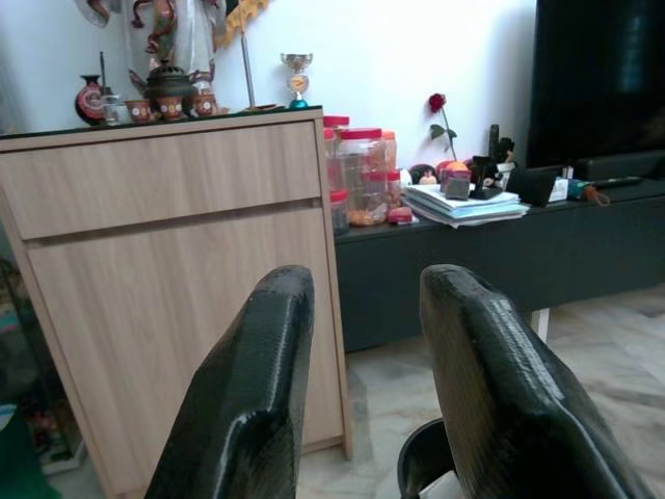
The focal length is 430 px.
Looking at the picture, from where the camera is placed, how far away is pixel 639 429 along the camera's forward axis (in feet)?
3.649

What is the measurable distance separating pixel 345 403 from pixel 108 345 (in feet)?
1.797

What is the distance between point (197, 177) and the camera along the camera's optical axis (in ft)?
2.578

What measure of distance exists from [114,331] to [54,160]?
0.336 m

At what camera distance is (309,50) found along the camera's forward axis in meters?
1.300

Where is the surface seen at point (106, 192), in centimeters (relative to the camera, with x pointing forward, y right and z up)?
(75.2, -40.9, 9.3)

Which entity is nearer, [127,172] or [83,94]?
[127,172]

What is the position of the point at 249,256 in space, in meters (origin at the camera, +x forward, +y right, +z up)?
(0.857, -0.175, -0.022)

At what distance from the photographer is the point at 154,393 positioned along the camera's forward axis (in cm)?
89.7

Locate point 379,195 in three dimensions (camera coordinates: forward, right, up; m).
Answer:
(1.171, 0.119, 0.137)

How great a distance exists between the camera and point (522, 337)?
0.065 meters

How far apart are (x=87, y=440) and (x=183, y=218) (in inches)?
20.59

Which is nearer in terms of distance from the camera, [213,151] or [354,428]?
[213,151]

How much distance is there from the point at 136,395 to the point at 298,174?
575 mm

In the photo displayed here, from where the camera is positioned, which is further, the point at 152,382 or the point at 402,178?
the point at 402,178

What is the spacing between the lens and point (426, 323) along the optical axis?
0.326ft

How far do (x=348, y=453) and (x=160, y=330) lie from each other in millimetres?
579

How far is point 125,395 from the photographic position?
34.67 inches

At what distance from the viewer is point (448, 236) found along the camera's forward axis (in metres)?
1.131

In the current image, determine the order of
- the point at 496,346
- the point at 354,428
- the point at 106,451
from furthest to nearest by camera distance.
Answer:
the point at 354,428 → the point at 106,451 → the point at 496,346

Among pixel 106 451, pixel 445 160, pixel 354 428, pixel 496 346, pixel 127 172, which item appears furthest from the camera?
pixel 445 160

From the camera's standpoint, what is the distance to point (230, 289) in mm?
869

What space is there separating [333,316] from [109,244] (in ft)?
1.551
